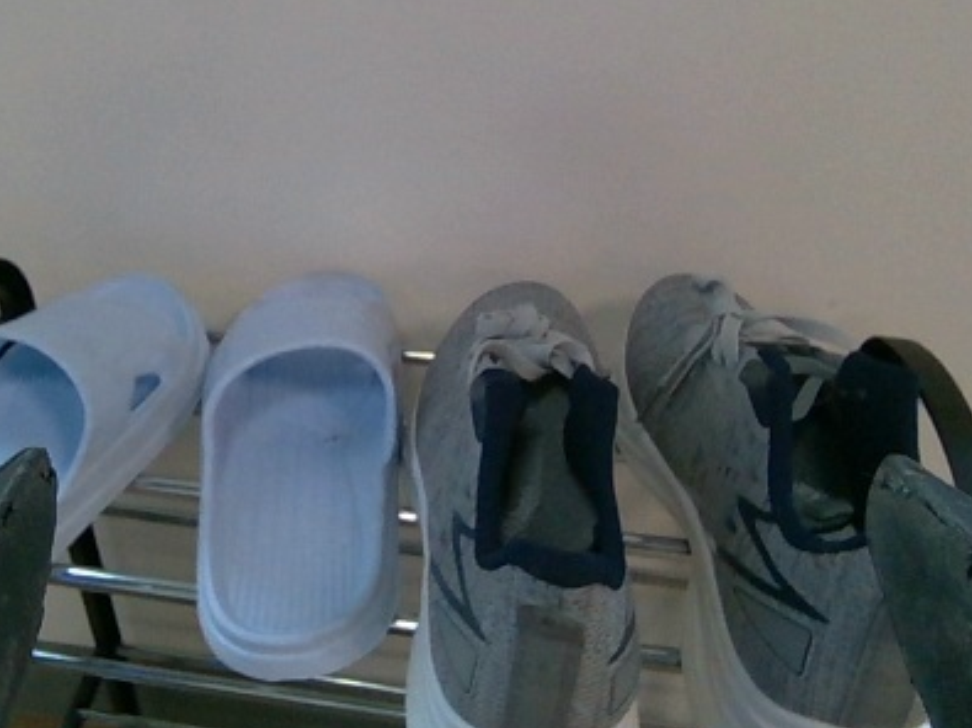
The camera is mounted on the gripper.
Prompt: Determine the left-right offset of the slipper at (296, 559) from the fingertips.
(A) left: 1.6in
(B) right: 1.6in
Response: (A) left: 1.6in

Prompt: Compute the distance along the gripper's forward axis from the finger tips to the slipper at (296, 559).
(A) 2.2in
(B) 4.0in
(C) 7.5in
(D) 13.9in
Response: (C) 7.5in

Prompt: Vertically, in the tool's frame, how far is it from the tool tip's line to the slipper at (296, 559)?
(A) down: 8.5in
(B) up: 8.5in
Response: (A) down: 8.5in

